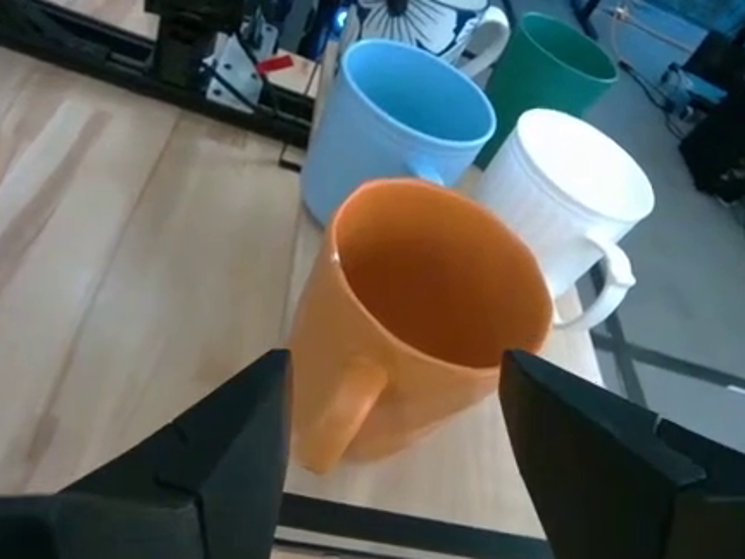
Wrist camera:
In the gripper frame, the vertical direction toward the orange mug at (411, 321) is down.
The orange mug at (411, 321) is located 14.3 cm from the end effector's fingertips.
